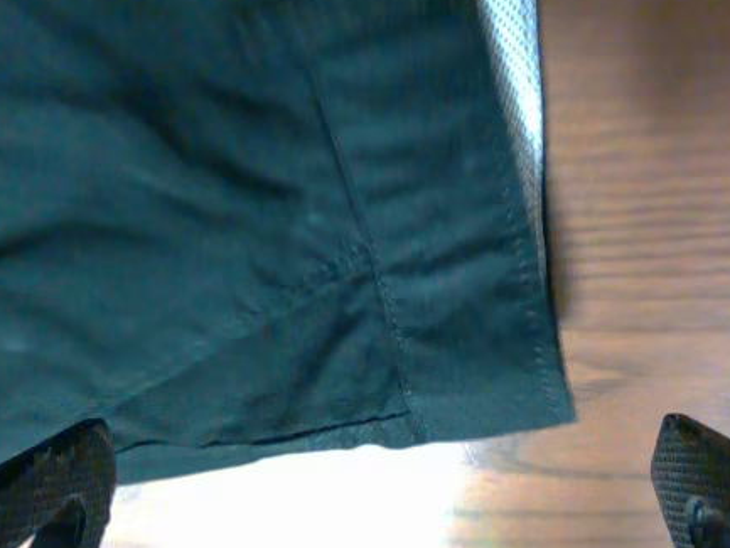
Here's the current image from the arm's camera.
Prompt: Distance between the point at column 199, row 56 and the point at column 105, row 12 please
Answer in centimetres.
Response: 2.3 centimetres

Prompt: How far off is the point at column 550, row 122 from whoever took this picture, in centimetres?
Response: 14.0 centimetres

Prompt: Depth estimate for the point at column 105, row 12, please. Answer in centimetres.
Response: 12.9 centimetres

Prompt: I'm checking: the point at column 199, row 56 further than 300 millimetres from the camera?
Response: no

